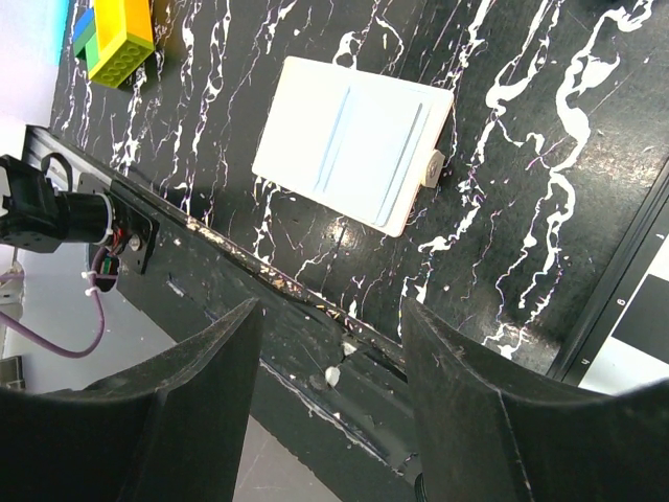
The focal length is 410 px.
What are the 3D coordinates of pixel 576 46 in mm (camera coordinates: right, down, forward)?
(136, -118, 228)

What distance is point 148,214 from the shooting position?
1.586ft

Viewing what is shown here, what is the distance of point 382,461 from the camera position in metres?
0.303

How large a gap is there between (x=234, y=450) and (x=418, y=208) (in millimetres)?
212

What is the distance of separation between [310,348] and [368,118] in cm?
19.0

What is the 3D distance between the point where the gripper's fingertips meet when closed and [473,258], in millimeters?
146

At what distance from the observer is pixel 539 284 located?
0.241 m

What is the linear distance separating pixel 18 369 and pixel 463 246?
82.2 centimetres

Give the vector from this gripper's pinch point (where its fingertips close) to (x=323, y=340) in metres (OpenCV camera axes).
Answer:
(-0.008, 0.050, 0.189)

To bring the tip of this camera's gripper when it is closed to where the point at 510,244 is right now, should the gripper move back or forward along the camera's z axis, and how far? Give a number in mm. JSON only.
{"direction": "forward", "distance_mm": 101}

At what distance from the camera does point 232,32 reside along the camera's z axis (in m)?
0.394

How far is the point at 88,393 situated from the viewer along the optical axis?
0.214 ft

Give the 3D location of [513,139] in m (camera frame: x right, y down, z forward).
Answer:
(0.109, -0.070, 0.248)

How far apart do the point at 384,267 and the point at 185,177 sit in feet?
0.842

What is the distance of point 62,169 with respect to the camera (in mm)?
588

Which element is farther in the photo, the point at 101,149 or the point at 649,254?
the point at 101,149

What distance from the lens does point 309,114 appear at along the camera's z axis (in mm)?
333

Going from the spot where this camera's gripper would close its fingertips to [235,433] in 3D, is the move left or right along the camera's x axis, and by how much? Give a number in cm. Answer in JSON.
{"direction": "left", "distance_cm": 2.6}

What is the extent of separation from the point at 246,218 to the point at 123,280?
0.236 meters

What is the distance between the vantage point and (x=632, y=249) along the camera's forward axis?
0.197 m

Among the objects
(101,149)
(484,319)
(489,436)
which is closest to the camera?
(489,436)

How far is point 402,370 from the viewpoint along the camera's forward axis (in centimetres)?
29.9

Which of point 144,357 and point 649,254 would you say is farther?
point 144,357

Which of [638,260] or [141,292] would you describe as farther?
[141,292]

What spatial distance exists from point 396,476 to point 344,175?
0.739 feet

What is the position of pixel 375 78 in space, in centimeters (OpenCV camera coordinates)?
(3.0, -12.9, 30.0)

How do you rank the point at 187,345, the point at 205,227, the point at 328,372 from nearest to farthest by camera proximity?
the point at 187,345, the point at 328,372, the point at 205,227
